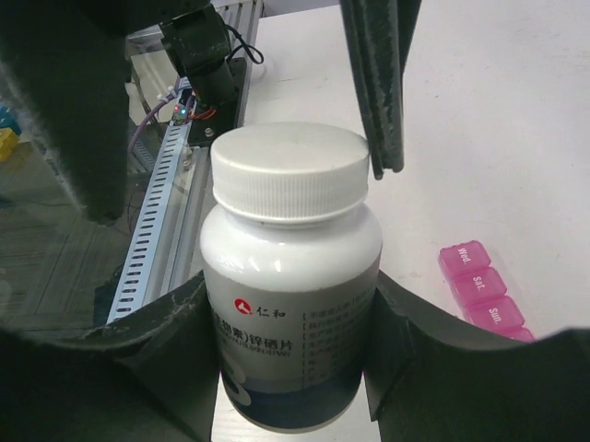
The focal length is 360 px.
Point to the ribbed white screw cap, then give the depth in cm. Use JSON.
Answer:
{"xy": [290, 162], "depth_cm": 7.8}

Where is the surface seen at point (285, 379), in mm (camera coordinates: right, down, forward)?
(-3, 42, 96)

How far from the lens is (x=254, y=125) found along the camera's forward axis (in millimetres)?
100

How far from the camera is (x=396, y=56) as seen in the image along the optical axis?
0.248 ft

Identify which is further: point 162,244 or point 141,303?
point 162,244

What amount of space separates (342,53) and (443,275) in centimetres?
40.4

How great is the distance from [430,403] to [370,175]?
1.241 ft

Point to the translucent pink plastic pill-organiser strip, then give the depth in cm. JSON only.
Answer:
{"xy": [479, 281], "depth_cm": 31.6}

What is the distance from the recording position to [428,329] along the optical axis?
0.076 m

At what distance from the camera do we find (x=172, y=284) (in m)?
0.402

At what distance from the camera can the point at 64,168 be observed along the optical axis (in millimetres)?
100

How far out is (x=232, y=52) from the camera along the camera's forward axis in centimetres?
60.7

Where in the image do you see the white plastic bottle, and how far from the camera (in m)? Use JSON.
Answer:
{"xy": [277, 249], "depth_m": 0.083}

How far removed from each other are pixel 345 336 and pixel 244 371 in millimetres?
30

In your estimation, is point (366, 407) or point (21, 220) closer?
point (366, 407)

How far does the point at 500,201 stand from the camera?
38.0cm

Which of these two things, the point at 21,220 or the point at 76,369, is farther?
the point at 21,220

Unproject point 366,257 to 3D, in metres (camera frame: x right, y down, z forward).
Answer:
(0.017, 0.008, 0.090)

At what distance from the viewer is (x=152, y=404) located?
0.227 ft

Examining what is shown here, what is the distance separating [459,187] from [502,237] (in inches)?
2.86
